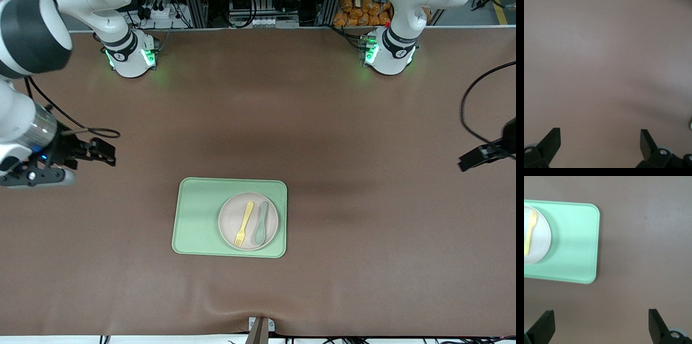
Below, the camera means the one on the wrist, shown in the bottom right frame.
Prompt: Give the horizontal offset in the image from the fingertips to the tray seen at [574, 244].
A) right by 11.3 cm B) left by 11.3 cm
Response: B

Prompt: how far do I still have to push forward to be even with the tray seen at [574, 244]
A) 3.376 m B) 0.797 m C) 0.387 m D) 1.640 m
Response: C

